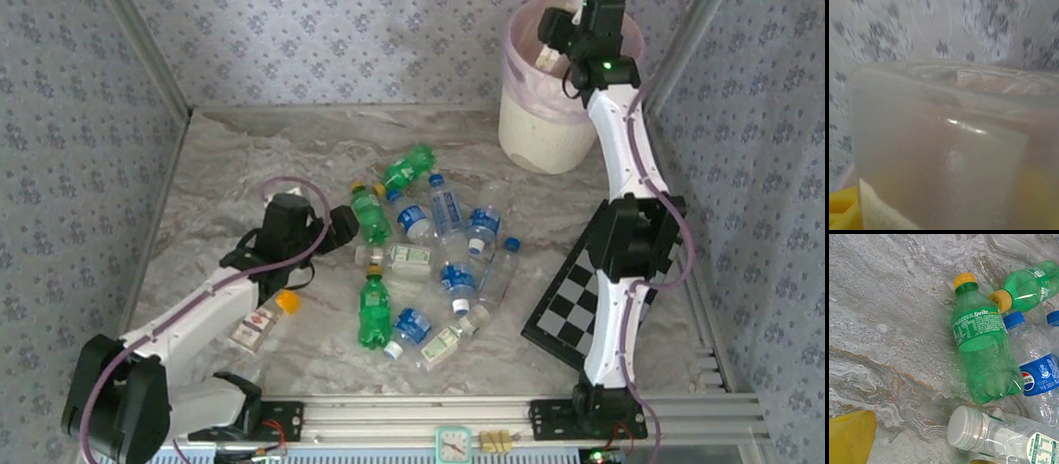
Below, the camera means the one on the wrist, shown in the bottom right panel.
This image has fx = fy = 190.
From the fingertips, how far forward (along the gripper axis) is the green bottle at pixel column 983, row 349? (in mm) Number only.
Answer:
109
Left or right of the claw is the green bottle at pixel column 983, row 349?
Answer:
right
